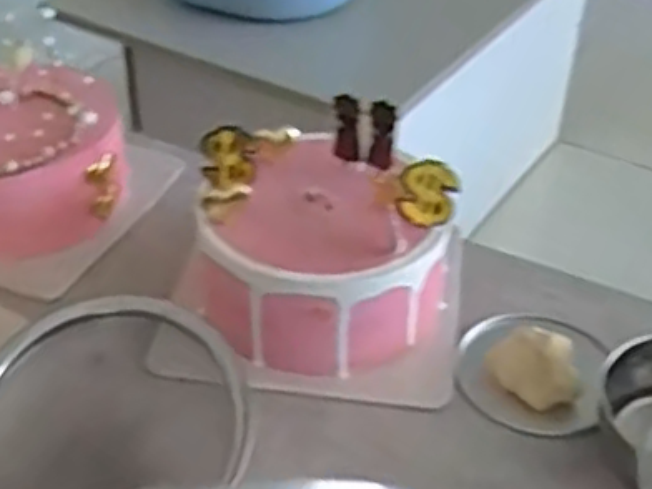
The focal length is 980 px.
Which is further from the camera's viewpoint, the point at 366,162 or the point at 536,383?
the point at 366,162

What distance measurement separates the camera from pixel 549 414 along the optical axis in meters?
0.650

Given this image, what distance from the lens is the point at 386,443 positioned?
0.640 meters

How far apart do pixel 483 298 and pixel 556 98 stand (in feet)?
3.316

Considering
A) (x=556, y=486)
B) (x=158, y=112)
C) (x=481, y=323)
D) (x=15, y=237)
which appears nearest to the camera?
(x=556, y=486)

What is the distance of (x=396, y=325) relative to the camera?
2.217ft

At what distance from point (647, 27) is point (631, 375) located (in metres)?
1.678

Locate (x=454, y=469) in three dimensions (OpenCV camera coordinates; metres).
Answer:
(0.082, 0.144, 0.626)

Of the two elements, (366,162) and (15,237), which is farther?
(15,237)

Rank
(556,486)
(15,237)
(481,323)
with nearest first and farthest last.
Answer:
(556,486)
(481,323)
(15,237)

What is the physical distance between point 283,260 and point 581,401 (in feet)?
0.724

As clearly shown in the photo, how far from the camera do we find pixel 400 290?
2.157ft

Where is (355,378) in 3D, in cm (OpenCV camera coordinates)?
(2.0, 9.2, 67.3)

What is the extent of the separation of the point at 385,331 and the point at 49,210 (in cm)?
30.2

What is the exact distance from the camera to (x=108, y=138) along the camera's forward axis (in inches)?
30.57

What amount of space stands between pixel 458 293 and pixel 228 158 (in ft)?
0.662

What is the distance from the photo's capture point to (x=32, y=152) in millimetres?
716

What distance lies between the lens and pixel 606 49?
7.106 ft

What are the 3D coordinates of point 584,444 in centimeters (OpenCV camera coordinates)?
(16.8, 13.0, 63.8)

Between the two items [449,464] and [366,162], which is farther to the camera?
[366,162]

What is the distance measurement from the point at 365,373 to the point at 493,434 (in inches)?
3.76

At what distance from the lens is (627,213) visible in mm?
1669

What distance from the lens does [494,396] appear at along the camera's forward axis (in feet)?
2.148
